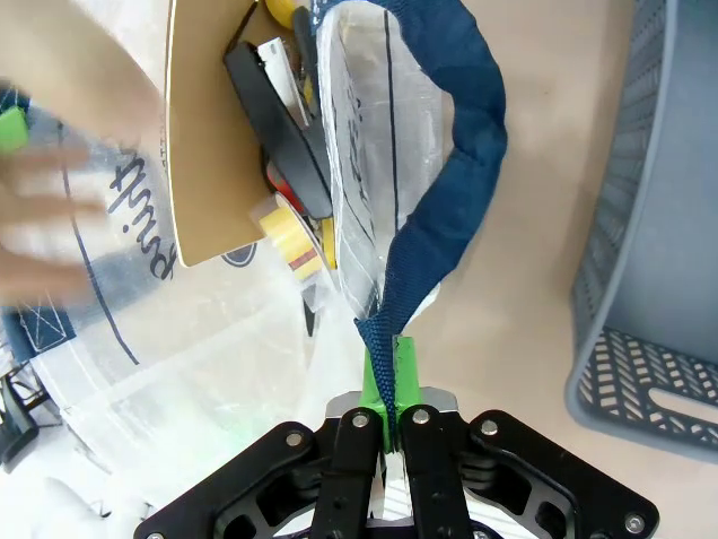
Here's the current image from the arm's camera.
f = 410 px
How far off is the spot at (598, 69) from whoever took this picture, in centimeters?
Roughly 24.8 centimeters.
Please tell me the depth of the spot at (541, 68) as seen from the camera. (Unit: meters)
Roughly 0.264 meters.
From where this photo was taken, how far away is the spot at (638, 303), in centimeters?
Roughly 26.3 centimeters.
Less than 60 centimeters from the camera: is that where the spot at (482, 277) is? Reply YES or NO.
YES.
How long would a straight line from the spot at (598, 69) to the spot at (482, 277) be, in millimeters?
Roughly 194 millimeters.
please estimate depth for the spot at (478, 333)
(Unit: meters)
Roughly 0.323 meters.
